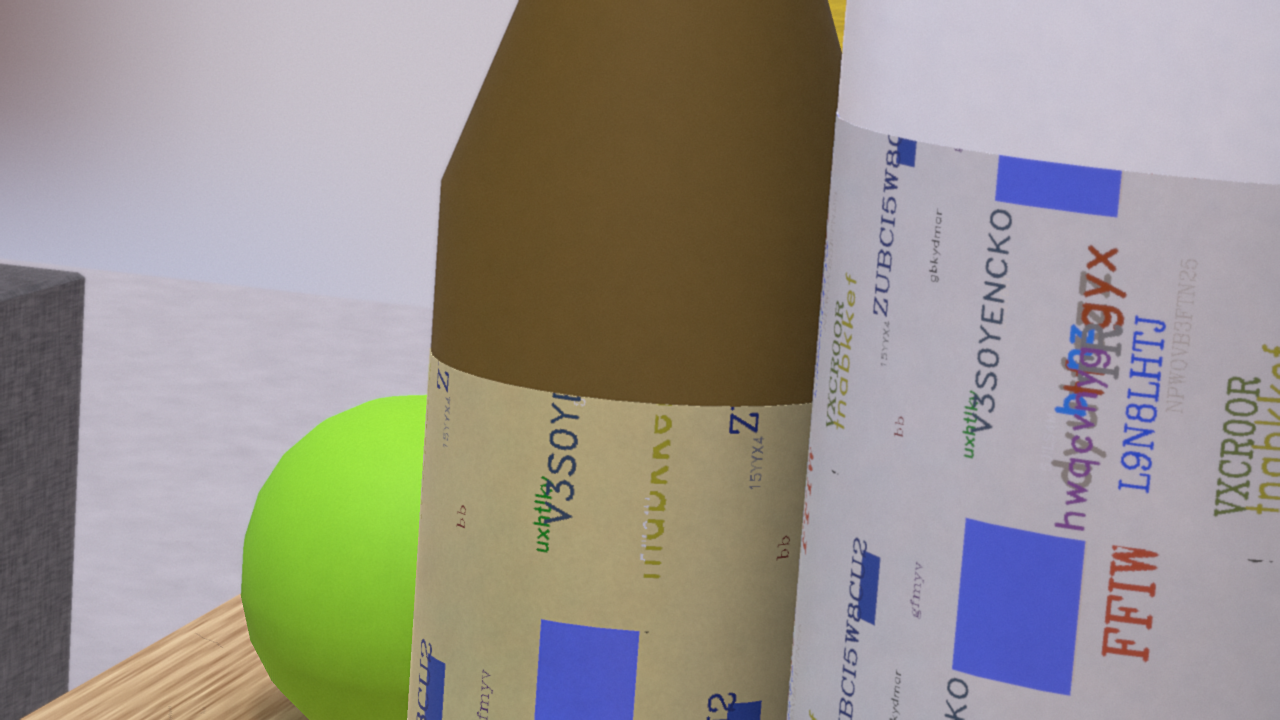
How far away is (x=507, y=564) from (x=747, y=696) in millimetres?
36

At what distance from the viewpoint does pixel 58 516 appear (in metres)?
2.318

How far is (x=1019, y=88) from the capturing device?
1.072 ft

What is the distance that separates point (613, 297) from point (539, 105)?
0.027m

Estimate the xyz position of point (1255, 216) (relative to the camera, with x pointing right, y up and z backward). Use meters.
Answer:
(0.064, 0.015, -0.319)

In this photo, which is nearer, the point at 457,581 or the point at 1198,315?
the point at 1198,315

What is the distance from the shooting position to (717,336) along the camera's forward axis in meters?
0.390

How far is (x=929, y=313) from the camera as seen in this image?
33.8 cm

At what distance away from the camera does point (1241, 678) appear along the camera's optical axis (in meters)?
0.328

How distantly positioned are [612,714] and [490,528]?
2.9 cm

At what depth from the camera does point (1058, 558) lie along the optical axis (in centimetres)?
33.0

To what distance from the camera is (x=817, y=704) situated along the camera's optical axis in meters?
0.359

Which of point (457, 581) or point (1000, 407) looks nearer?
point (1000, 407)

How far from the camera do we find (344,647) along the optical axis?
1.925 feet

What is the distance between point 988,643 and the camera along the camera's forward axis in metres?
0.335

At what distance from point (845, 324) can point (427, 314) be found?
4.919 m

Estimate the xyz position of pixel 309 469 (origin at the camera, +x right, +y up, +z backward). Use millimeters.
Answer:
(-64, -21, -599)

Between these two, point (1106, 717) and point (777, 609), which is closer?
point (1106, 717)

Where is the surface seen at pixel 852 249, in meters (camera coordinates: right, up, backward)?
(0.024, 0.013, -0.351)

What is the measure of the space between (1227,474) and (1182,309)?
0.018 m
